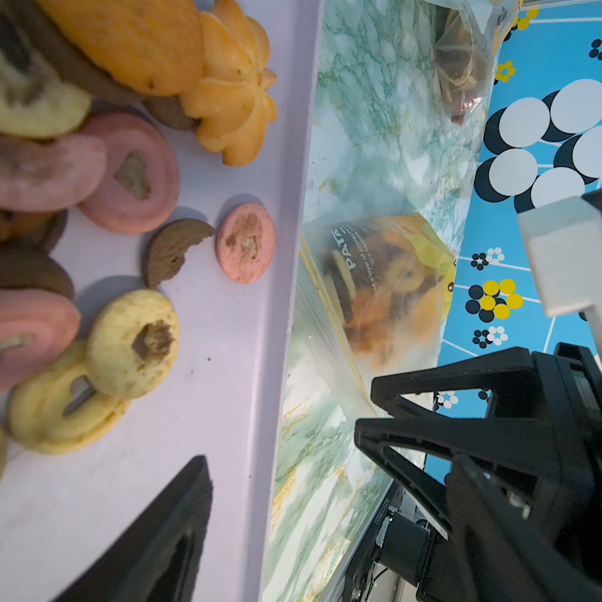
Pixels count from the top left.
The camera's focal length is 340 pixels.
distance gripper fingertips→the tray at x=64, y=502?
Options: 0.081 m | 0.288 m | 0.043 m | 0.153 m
0.081 m
